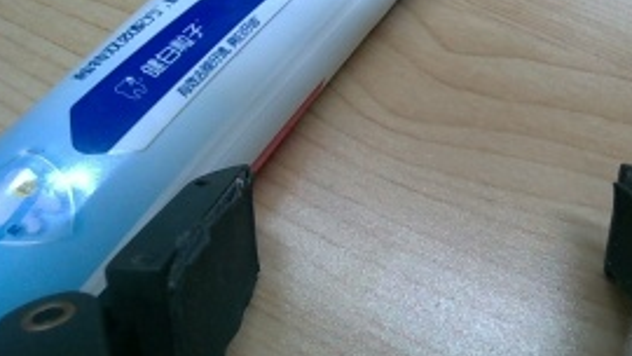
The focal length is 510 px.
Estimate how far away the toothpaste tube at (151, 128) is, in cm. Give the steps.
Physical span ≈ 3.0 cm
Endpoints: (88, 58), (195, 176)
Apparent span = sqrt((195 - 88)^2 + (176 - 58)^2) = 159 px
Distance from the camera = focal length * physical span / apparent span = 510 * 3.0 / 159 = 9.6 cm
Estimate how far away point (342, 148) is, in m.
0.120
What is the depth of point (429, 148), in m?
0.120
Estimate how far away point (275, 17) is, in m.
0.106
